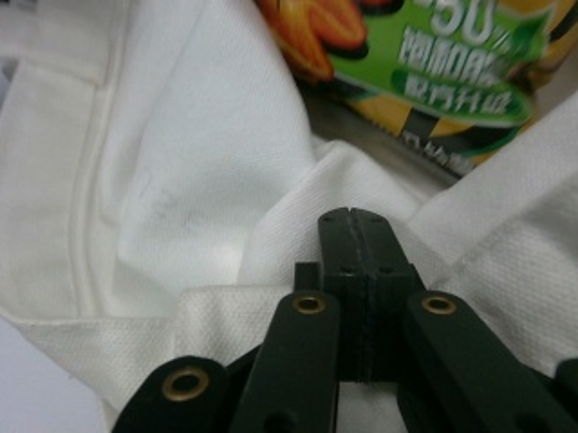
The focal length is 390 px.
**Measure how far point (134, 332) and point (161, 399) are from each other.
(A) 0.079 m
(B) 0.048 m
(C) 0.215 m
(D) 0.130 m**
B

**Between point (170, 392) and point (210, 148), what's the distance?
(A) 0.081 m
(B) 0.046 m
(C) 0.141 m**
A

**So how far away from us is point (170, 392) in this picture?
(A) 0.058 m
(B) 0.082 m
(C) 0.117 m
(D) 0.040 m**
A

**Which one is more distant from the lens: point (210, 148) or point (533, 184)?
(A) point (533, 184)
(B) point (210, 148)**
B

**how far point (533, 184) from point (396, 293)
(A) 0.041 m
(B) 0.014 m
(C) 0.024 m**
A

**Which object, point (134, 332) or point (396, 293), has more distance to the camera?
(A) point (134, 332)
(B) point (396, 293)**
A

